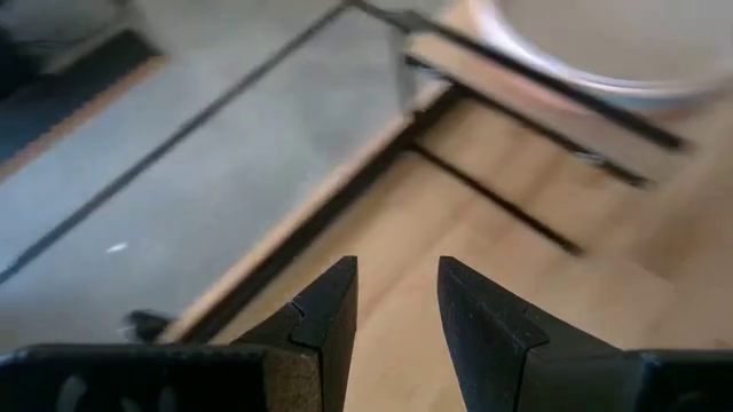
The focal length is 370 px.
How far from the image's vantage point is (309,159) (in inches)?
61.06

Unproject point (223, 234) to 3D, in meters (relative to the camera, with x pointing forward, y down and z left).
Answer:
(1.451, 0.098, 0.568)

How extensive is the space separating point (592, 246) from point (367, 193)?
229 mm

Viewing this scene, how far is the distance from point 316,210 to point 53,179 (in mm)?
1975

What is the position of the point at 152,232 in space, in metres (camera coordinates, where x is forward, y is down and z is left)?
(1.506, 0.098, 0.883)

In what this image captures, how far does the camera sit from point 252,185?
1535mm

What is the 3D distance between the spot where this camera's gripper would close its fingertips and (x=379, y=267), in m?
0.266

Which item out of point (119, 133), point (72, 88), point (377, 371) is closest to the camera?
point (377, 371)

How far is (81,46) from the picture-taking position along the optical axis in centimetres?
220.1

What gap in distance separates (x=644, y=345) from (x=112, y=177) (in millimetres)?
1982

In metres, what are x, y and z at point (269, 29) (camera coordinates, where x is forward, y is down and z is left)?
(2.005, -0.979, 0.539)

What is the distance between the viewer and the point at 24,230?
1.621 metres

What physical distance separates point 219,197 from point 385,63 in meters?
0.967

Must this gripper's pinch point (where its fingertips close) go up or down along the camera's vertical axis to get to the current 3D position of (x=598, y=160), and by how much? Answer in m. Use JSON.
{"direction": "up", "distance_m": 0.049}

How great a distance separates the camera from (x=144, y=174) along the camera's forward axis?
1662mm

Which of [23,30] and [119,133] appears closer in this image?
[119,133]

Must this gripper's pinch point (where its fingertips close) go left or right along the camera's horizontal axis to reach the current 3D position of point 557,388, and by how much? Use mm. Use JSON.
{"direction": "right", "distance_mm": 17}

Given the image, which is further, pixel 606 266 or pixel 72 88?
pixel 72 88

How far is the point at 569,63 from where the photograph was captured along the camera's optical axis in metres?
0.262

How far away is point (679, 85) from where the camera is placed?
20.0cm

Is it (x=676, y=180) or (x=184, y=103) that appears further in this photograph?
(x=184, y=103)

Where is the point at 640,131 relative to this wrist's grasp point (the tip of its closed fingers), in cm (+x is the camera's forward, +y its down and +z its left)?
(8.4, -6.0, -13.3)

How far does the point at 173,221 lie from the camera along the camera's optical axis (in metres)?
1.516

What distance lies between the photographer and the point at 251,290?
1.208ft

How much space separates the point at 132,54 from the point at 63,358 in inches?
102.31

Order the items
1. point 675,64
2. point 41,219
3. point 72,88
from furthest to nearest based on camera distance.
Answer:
point 72,88
point 41,219
point 675,64

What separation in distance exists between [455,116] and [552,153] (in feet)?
0.383
